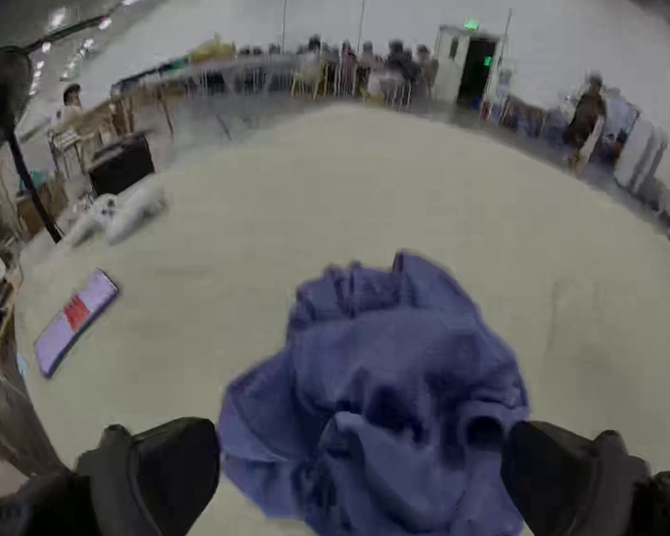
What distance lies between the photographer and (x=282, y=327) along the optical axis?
0.247 m

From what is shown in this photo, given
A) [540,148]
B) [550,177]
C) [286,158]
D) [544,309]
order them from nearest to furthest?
[544,309] < [286,158] < [550,177] < [540,148]

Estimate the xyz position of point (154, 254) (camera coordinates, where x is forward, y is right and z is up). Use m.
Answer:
(0.325, -0.254, 0.025)

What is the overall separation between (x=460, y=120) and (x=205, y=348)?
5314 mm

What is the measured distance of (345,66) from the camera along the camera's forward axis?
4209 mm

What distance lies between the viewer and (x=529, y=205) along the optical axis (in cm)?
48.2

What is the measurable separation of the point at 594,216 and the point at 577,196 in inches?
5.46

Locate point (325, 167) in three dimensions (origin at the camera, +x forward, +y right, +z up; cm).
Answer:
(52.5, -2.3, 20.5)

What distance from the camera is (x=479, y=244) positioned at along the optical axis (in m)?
0.355

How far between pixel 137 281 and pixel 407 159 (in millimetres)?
584

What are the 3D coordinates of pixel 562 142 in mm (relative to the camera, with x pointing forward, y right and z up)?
(3960, 4724, 2909)

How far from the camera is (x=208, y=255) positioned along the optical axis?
323 millimetres

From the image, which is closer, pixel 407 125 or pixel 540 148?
pixel 407 125

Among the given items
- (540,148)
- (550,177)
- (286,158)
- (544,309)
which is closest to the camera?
(544,309)

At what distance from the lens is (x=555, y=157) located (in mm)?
3621

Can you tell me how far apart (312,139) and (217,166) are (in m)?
0.263

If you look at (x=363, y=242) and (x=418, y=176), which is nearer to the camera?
(x=363, y=242)

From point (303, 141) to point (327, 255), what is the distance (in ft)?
1.548

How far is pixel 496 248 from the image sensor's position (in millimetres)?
351

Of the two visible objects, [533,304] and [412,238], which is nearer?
[533,304]

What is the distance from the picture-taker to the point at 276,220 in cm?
37.8

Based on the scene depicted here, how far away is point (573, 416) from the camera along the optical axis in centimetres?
16.3

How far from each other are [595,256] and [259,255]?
2.015 ft
